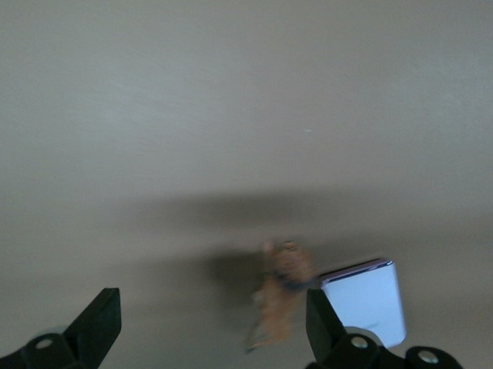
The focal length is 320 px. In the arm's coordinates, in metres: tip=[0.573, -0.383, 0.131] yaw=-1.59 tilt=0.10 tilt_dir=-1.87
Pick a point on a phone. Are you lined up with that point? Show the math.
Phone: at (363, 293)
Spot straight below the gripper: (209, 226)
Offset right in the image: about 0.150 m
Offset up in the image: about -0.072 m
Image right, in the arm's axes = (cos(yaw), sin(yaw)) = (cos(-1.59), sin(-1.59)) = (-0.019, -1.000)
Image up, in the arm's axes = (-sin(yaw), cos(yaw)) = (1.000, -0.019)
Move = offset right * image right + offset up * image up = 0.150 * (-0.019, -1.000) + (-0.072) * (1.000, -0.019) = (-0.075, -0.149) m
Goal = tip + move = (0.573, -0.383) + (-0.075, -0.149) = (0.498, -0.532) m
Distance to move = sqrt((-0.075)^2 + (-0.149)^2) = 0.167 m
Lined up (within 0.02 m)? 0.167 >= 0.02, so no
